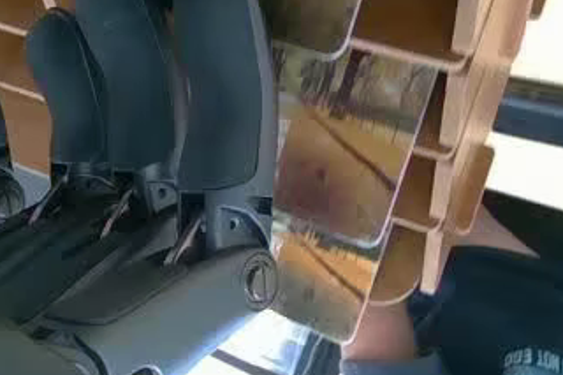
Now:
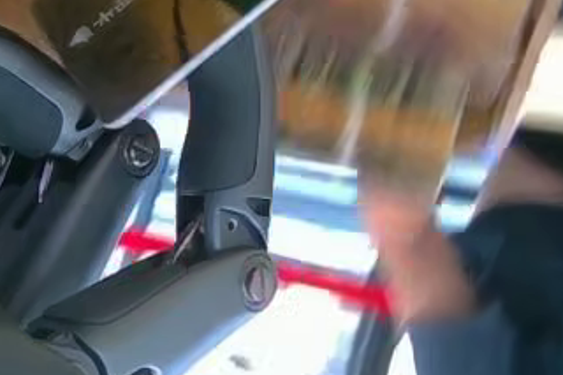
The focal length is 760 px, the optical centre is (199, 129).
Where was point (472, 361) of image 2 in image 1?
out of view
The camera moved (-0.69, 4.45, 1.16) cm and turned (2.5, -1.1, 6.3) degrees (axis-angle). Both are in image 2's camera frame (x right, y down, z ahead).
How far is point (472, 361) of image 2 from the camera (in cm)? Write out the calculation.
Match in image 1: out of view, so can't triangulate
Depth: about 52.1 cm
